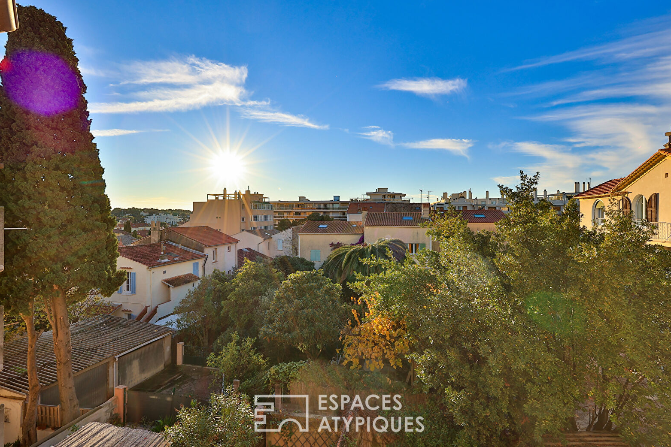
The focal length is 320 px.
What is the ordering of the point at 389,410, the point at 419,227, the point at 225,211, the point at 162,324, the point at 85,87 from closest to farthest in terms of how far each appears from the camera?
the point at 389,410 < the point at 85,87 < the point at 162,324 < the point at 419,227 < the point at 225,211

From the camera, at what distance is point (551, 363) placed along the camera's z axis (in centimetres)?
533

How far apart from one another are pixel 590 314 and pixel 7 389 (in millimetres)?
14412

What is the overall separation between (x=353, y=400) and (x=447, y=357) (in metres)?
2.79

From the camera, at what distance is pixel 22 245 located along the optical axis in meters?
7.95

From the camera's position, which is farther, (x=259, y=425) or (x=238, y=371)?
(x=238, y=371)

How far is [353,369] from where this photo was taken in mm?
8636

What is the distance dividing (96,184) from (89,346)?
21.1ft

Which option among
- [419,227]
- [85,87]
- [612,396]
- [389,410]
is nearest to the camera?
[612,396]

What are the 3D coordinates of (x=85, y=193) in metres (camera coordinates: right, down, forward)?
(-7.07, -0.86, 8.99)

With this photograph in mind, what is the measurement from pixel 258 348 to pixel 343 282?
277 inches

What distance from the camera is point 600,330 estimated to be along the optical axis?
510 centimetres

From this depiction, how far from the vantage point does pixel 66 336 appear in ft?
30.2

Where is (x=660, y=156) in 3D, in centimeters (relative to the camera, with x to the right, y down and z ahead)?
(1446, -297, 1378)

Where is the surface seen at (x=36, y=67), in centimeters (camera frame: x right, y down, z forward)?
(-778, -408, 828)

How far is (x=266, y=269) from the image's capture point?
1599 centimetres

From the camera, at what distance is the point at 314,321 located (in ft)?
35.0

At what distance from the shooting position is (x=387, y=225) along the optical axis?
26822 millimetres

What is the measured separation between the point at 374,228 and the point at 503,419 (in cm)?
2165

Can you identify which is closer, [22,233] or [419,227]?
[22,233]

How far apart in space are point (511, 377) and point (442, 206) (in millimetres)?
50170

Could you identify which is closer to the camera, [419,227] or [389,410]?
[389,410]

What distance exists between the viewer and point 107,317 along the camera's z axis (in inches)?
570
